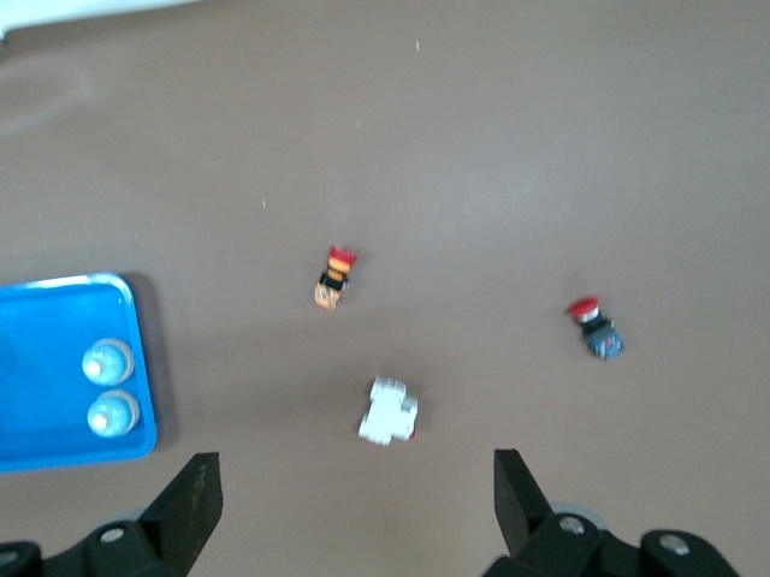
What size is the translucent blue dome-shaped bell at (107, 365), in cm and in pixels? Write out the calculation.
True size ≈ 6.3 cm
Edge pixels: (107, 339), (107, 385)
Size in the image = 385 - 339 = 46 px
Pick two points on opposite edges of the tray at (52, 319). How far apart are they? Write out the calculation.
True size ≈ 26.3 cm
Edge pixels: (60, 278), (79, 462)
Size in the image = sqrt((79 - 60)^2 + (462 - 278)^2) = 185 px
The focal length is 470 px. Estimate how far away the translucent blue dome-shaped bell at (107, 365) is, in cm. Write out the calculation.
Distance from the camera = focal length * true size / size in the image = 470 * 6.3 / 46 = 64.4 cm
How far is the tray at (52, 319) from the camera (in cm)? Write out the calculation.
Distance from the camera = focal length * true size / size in the image = 470 * 26.3 / 185 = 66.8 cm
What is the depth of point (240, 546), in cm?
68.8
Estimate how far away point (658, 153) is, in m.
0.601
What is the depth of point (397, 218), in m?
0.629
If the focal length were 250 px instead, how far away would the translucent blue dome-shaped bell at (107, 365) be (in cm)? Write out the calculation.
Distance from the camera = focal length * true size / size in the image = 250 * 6.3 / 46 = 34.2 cm
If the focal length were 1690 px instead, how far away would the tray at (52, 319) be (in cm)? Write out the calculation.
Distance from the camera = focal length * true size / size in the image = 1690 * 26.3 / 185 = 240.3 cm
